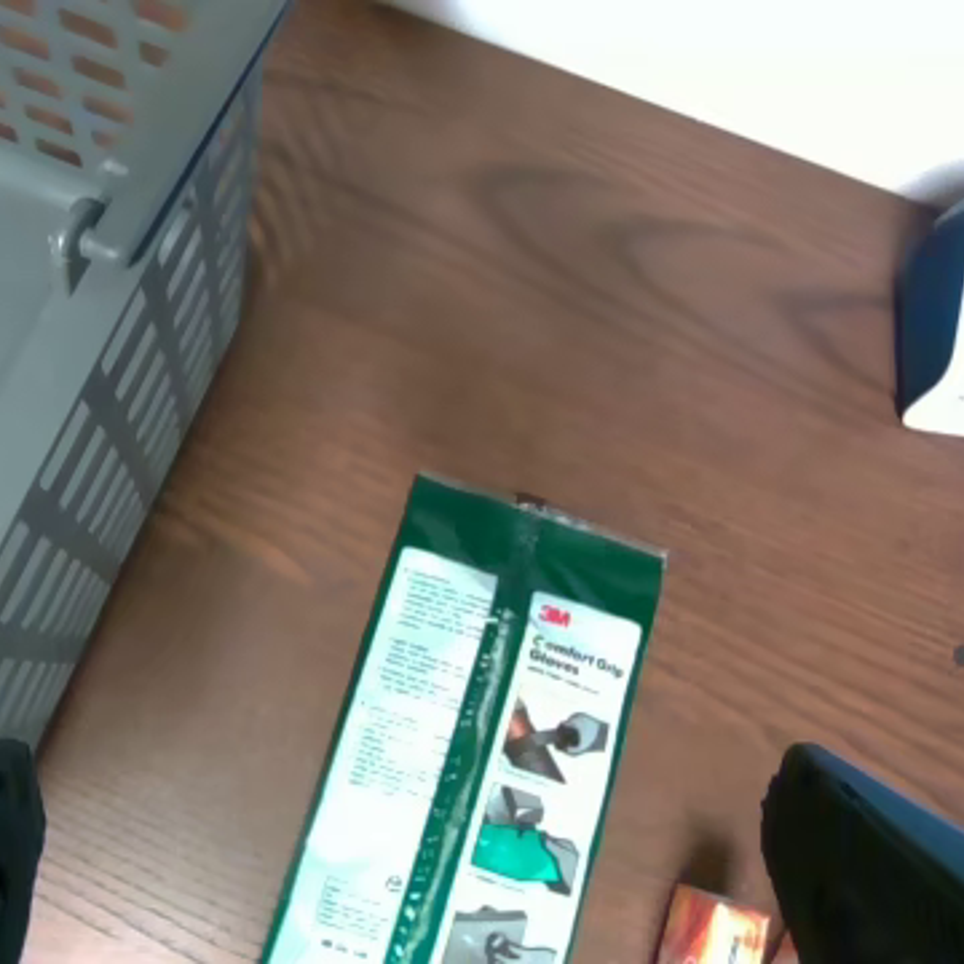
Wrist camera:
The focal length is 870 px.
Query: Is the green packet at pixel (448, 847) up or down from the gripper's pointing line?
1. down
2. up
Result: 1.
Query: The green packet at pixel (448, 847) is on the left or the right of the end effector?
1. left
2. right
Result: 2.
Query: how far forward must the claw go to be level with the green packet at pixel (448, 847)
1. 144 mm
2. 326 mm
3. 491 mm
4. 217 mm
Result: 4.
